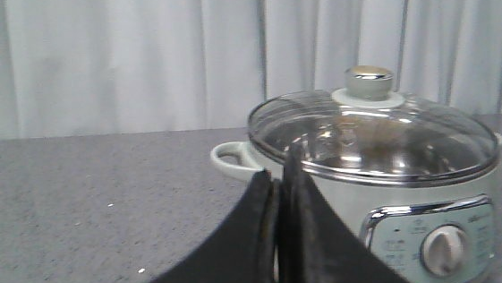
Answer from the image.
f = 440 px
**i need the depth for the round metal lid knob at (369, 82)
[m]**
0.406

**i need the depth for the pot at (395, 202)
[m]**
0.326

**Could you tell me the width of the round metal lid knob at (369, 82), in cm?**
4.3

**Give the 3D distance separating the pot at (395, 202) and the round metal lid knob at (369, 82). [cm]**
12.2

